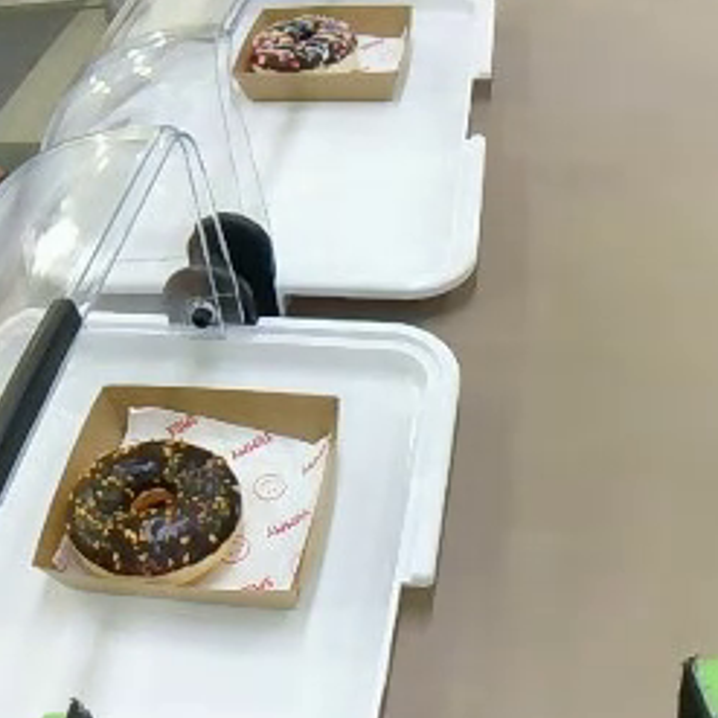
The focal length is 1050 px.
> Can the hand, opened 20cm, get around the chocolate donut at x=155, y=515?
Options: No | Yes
Yes
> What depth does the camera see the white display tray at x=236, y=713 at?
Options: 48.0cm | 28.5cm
48.0cm
